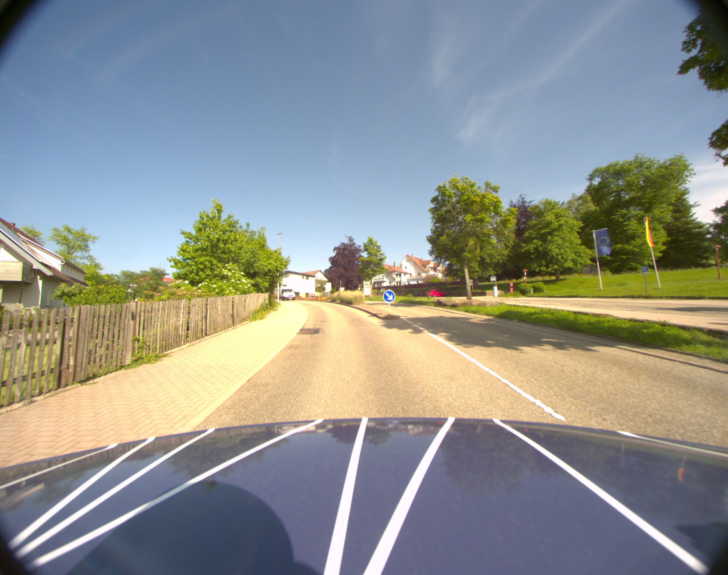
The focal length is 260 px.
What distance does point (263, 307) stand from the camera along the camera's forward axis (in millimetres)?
14212

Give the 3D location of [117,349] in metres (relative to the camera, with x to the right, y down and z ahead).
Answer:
(-4.61, 1.11, 4.76)

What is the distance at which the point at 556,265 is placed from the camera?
3922 centimetres

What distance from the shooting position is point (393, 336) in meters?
8.68

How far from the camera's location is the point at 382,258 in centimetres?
4082

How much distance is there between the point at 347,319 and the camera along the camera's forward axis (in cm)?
1363

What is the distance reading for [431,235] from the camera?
19514 millimetres

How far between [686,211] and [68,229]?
4877 inches

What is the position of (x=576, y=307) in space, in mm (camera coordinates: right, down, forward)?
(14697, 1207, 17816)

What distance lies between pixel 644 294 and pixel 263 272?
34.1 metres

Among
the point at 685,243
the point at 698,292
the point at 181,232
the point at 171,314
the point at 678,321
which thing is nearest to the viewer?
the point at 171,314

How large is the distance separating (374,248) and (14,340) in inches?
1570

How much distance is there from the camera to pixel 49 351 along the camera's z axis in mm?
3673

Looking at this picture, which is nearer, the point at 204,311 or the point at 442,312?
the point at 204,311

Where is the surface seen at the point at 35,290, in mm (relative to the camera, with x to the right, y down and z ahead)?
(-26696, 29, 20675)

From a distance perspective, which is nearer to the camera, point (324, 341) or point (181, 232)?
point (324, 341)

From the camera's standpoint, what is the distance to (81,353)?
4111mm

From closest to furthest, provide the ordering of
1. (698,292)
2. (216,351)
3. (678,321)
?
(216,351)
(678,321)
(698,292)

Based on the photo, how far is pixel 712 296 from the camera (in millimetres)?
19508

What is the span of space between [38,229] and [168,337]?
63.6 meters

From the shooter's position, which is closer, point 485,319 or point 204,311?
point 204,311

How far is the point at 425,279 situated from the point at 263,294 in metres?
64.5

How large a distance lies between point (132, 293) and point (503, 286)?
72.3m
